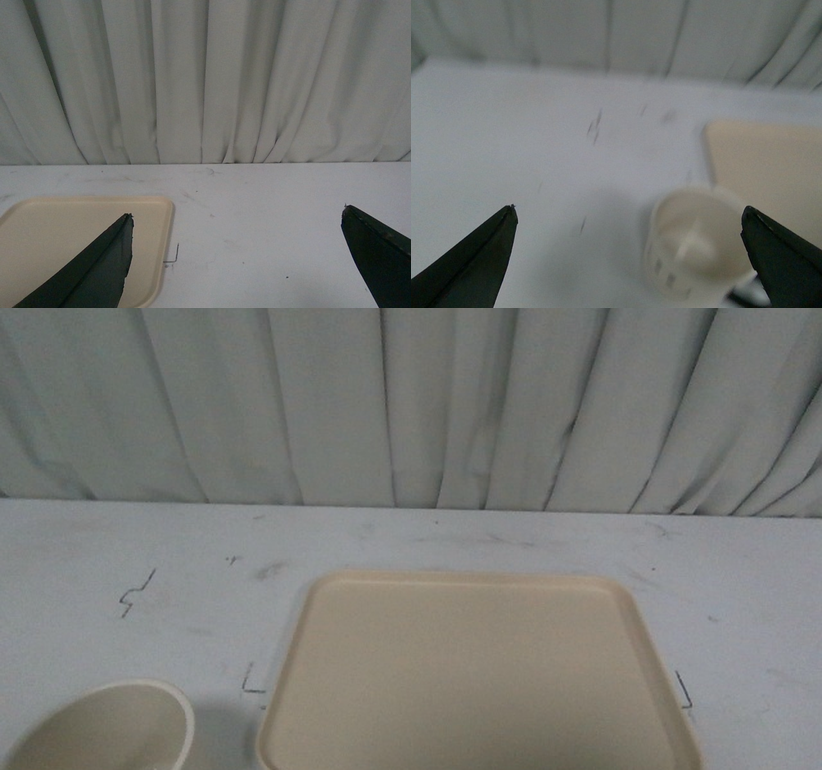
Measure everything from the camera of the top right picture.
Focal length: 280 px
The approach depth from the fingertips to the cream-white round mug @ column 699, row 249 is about 5.2 inches.
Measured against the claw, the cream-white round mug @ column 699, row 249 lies right.
